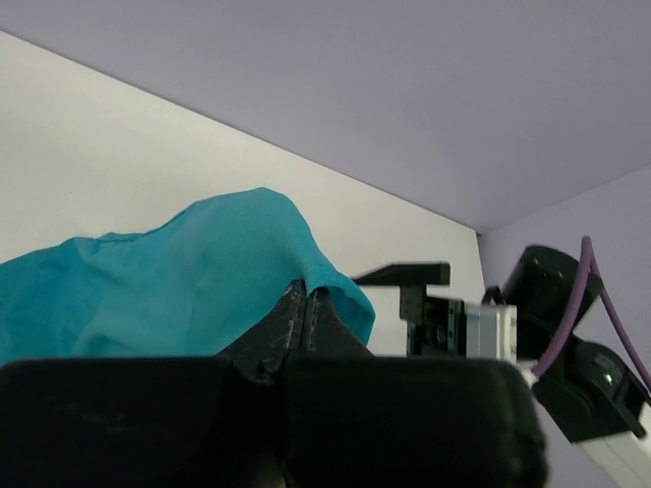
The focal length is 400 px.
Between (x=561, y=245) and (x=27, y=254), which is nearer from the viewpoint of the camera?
(x=27, y=254)

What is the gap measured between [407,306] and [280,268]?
251 mm

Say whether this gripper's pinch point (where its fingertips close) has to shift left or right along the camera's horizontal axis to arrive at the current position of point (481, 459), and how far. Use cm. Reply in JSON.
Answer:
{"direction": "right", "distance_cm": 1.8}

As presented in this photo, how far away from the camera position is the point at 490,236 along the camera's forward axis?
1.04m

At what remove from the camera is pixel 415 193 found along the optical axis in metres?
0.89

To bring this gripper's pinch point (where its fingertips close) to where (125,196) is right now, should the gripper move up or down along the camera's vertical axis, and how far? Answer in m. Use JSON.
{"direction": "up", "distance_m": 0.087}

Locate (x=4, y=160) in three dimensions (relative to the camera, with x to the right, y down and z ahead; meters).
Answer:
(-0.390, -0.107, 0.480)

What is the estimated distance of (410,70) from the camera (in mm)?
587

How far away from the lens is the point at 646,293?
733mm

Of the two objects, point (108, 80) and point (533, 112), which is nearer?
point (108, 80)

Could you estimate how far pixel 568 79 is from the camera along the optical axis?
0.60 m

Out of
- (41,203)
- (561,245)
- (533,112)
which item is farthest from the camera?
(561,245)

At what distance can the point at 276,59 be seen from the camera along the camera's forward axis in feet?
1.87

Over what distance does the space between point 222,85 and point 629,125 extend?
2.261 ft

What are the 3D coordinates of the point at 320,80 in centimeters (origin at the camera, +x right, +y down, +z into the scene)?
(-0.7, -25.4, 60.6)

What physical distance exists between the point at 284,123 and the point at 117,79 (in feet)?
0.87

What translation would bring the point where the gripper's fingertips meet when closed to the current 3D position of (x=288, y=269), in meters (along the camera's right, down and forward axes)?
(-0.010, -0.007, 0.024)

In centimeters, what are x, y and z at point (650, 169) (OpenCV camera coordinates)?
(63.8, -15.4, 77.6)

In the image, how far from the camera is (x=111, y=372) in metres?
0.03

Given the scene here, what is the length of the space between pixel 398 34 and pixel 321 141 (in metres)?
0.24

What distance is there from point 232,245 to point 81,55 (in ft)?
1.78

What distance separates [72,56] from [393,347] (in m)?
0.69

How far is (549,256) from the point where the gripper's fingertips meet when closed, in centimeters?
28.9

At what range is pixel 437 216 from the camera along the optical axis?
3.202 feet

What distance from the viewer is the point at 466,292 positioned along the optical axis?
93.5 centimetres

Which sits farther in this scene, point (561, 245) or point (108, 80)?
point (561, 245)

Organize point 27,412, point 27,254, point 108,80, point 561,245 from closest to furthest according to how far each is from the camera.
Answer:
point 27,412 < point 27,254 < point 108,80 < point 561,245
